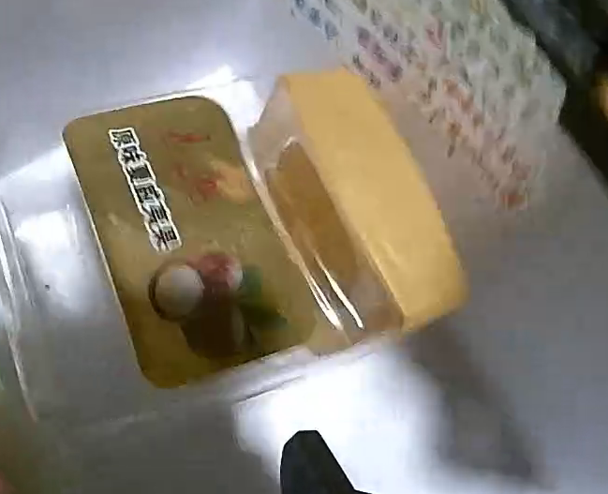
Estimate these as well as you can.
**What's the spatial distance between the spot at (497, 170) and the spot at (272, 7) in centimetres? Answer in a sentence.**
The Euclidean distance from the spot at (497, 170) to the spot at (272, 7) measures 9.9 centimeters.

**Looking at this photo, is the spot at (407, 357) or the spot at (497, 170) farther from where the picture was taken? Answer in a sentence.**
Of the spot at (407, 357) and the spot at (497, 170), the one sitting further away is the spot at (407, 357).

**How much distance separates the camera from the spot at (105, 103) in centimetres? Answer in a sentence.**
The estimated depth of the spot at (105, 103) from the camera is 19.6 centimeters.

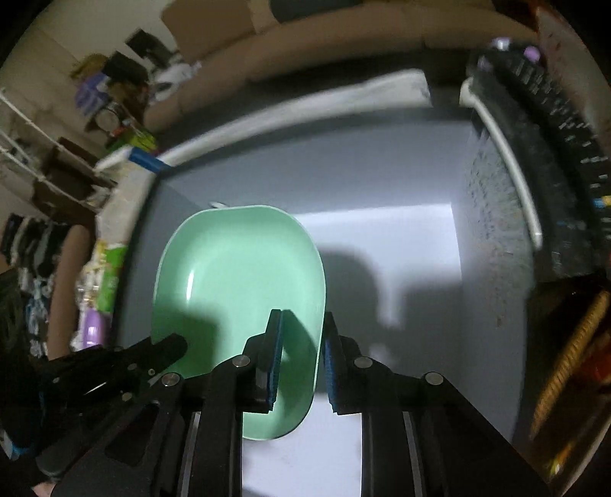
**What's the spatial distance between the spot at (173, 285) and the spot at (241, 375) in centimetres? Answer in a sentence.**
The Euclidean distance from the spot at (173, 285) to the spot at (241, 375) measures 11.4 centimeters.

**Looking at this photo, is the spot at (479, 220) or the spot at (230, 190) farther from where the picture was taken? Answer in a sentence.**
Of the spot at (479, 220) and the spot at (230, 190), the one sitting further away is the spot at (230, 190).

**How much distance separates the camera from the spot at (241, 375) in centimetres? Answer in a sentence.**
The estimated depth of the spot at (241, 375) from the camera is 7.4 centimeters.

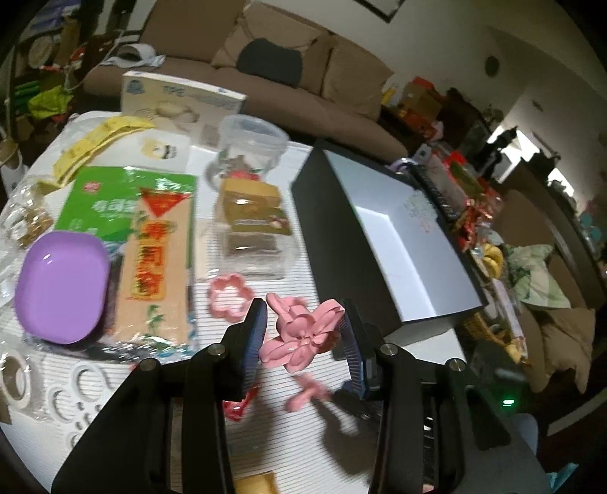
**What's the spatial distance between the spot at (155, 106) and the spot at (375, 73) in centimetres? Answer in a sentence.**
The Euclidean distance from the spot at (155, 106) to the spot at (375, 73) measures 162.2 centimeters.

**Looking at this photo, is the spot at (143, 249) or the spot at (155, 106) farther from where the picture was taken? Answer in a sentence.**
Of the spot at (143, 249) and the spot at (155, 106), the one sitting further away is the spot at (155, 106).

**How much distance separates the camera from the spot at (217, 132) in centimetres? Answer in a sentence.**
The estimated depth of the spot at (217, 132) from the camera is 38.8 centimeters.

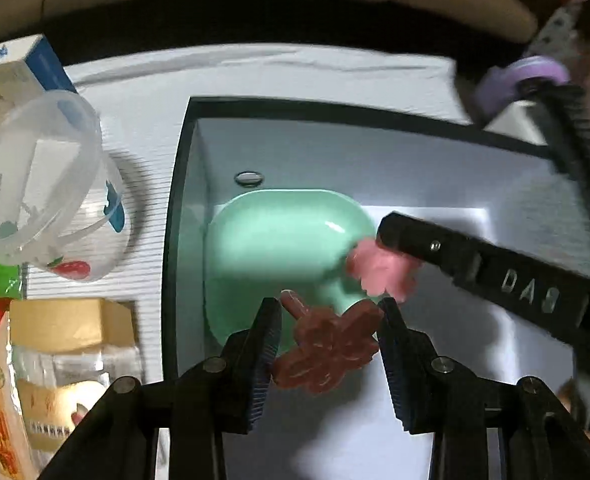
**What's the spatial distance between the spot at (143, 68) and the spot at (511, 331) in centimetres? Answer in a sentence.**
The Euclidean distance from the spot at (143, 68) to the spot at (511, 331) measures 47.3 centimeters.

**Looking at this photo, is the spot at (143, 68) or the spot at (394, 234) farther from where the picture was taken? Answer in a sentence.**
Of the spot at (143, 68) and the spot at (394, 234), the one sitting further away is the spot at (143, 68).

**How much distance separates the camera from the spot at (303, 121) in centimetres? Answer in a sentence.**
The estimated depth of the spot at (303, 121) from the camera is 15.2 centimeters.

